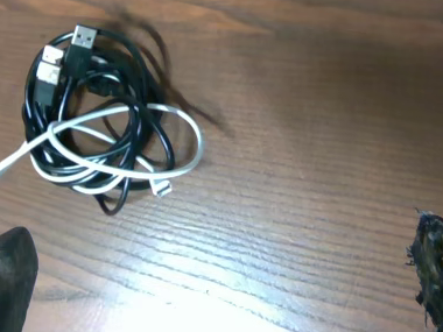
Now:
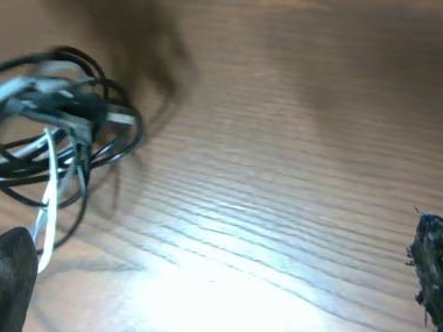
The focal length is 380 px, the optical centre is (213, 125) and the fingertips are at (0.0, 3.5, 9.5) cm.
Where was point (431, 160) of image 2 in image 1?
[370, 174]
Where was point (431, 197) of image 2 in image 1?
[371, 210]
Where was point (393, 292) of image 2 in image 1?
[341, 303]
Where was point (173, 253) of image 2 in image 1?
[129, 277]
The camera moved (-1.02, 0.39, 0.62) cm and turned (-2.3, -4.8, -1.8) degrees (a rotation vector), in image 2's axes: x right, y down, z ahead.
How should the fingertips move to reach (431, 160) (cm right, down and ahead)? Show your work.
Same point in image 1: (370, 174)
Lens distortion: small
Corrected for the turn = (370, 174) rotated by (2.3, 4.8, 1.8) degrees = (406, 166)
Shift in x = 406 - 431 = -25 px
Pixels from centre = 406 - 213 = 193 px
Depth = (focal length × move right - pixels from centre × move ahead) / shift = (380 × (-1.02) - 193 × 0.62) / (-25) = (-387.6 - 119.66) / (-25) = -507.26 / (-25) = 20.3 cm
Right of the camera ≈ 11.8 cm
Down from the camera ≈ 1.9 cm
Offset = (right, down, depth) - fingertips = (11.8, 1.9, 20.3) - (0.0, 3.5, 9.5) = (11.8, -1.6, 10.8) cm
Would the fingertips close on that exact spot? no
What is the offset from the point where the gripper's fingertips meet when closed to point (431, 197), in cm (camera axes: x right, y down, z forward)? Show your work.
Same point in image 1: (371, 210)
Lens distortion: small, but the shift is too small to rely on once the turn is undone
Depth by eye ≈ 19.5 cm
Right of the camera = (x - centre x) × depth / focal length = (431 - 213) × 19.5 / 380 = 11.2 cm
Down from the camera = (y - centre y) × depth / focal length = (197 - 125) × 19.5 / 380 = 3.7 cm
Offset = (right, down, depth) - fingertips = (11.2, 3.7, 19.5) - (0.0, 3.5, 9.5) = (11.2, 0.2, 10.0) cm
Would the fingertips close on that exact spot? no
